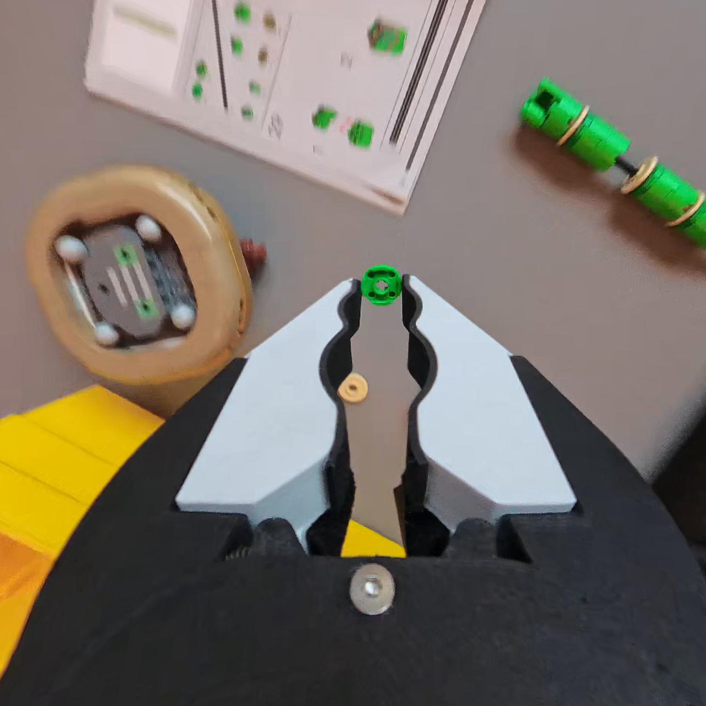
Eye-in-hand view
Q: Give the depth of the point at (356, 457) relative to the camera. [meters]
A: approx. 0.253 meters
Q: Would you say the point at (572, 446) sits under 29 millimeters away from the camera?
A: nope
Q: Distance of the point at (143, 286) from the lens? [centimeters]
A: approx. 17.6 centimeters
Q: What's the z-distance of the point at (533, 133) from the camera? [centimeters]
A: approx. 17.0 centimeters
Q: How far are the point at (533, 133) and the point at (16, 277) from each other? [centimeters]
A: approx. 30.3 centimeters
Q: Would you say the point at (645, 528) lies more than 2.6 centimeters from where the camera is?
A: yep
